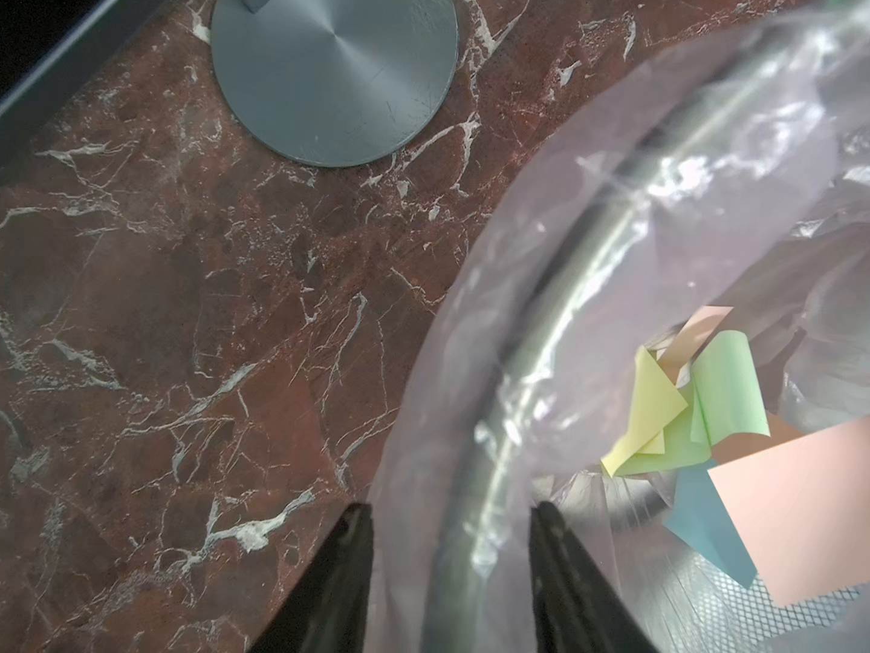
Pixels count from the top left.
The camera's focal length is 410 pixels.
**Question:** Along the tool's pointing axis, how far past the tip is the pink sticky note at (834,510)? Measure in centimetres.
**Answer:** 5.1 centimetres.

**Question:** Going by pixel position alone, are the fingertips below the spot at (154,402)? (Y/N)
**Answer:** Y.

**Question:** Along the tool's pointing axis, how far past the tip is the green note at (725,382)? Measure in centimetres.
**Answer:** 11.1 centimetres.

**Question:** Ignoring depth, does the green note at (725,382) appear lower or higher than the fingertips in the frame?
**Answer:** Higher.

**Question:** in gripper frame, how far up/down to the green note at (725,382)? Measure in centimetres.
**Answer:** Down 5.2 centimetres.

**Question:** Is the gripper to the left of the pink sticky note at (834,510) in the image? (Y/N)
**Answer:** Y.

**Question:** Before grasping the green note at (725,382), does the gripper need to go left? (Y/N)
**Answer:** N.

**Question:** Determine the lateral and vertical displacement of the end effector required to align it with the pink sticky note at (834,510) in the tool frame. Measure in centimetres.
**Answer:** Right 16.3 centimetres / down 6.7 centimetres.

